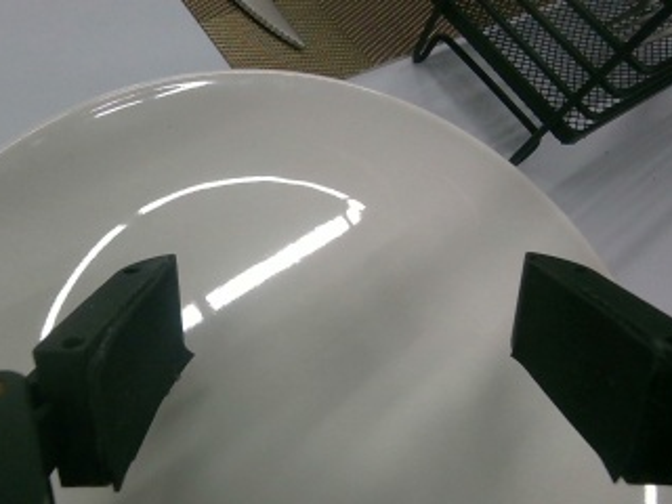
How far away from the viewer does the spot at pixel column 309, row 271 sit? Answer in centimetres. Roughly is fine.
15 cm
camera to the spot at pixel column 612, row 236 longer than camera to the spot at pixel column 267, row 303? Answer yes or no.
yes
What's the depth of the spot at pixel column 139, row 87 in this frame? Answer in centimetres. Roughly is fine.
13 cm
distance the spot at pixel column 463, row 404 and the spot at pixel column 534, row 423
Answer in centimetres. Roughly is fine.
2 cm
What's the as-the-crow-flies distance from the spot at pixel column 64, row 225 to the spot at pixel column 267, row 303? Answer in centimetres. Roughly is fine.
6 cm
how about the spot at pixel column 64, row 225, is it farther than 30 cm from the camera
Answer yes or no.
no
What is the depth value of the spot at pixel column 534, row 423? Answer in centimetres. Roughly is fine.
14 cm
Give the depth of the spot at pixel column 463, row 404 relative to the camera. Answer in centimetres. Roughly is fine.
14 cm
